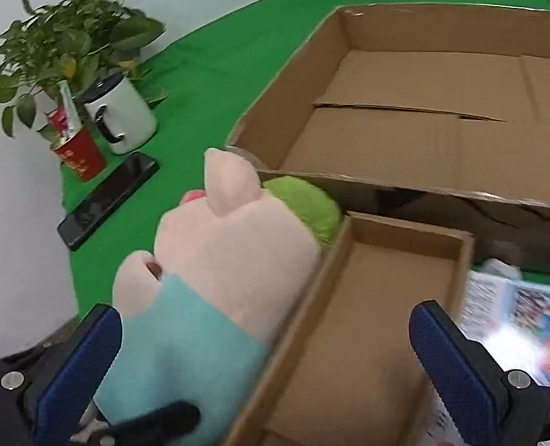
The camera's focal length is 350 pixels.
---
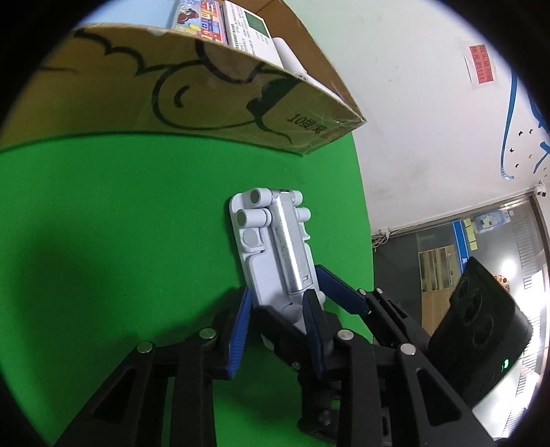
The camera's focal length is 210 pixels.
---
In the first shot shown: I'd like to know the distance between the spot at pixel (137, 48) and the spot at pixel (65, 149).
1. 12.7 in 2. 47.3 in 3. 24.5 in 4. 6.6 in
1
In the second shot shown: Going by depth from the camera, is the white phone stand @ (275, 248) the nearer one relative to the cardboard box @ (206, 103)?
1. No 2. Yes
1
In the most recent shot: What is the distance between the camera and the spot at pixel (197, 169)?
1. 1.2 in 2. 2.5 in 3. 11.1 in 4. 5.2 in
4
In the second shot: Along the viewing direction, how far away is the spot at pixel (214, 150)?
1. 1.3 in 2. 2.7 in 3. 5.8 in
3
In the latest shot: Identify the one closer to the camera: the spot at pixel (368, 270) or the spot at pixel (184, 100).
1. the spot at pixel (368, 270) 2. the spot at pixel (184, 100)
2
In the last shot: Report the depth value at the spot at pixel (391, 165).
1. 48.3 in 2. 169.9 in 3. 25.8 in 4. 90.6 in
1
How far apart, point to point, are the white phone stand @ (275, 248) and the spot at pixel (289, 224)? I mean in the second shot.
0.8 in.
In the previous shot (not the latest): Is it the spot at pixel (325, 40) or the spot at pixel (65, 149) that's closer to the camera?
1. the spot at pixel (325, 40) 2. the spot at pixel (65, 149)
1
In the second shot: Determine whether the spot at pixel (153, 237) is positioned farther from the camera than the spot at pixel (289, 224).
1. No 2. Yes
1
